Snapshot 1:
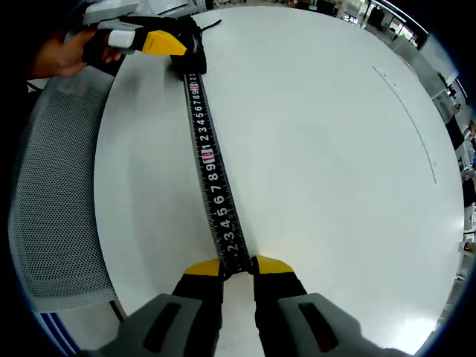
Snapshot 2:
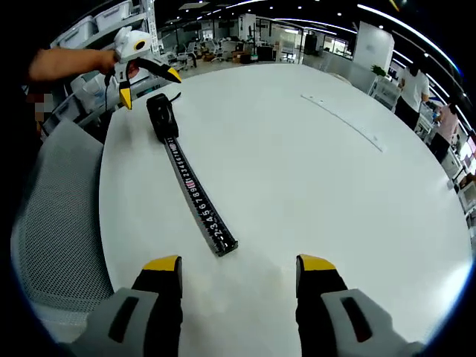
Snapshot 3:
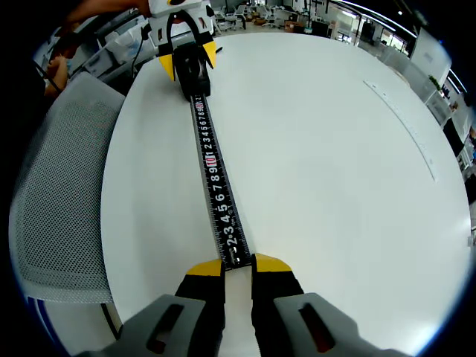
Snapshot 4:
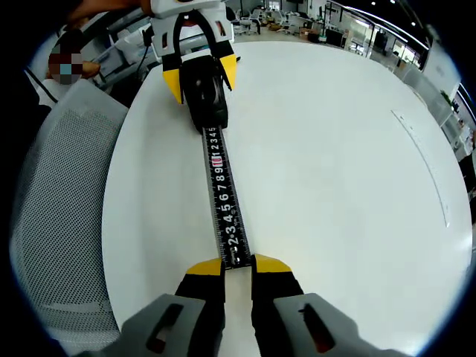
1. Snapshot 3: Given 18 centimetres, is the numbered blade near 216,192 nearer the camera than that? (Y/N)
Y
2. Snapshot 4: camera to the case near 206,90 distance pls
14.2 centimetres
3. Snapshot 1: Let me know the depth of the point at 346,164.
14.0 centimetres
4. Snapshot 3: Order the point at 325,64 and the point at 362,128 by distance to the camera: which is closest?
the point at 362,128
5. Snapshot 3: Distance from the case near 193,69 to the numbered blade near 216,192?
17.6 centimetres
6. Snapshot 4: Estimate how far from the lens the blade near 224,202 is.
12.9 centimetres
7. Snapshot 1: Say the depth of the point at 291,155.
14.4 centimetres
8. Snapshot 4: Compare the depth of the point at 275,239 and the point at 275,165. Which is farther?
the point at 275,165
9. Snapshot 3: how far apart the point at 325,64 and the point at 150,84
43.2 centimetres
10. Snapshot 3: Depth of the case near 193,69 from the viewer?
17.0 centimetres
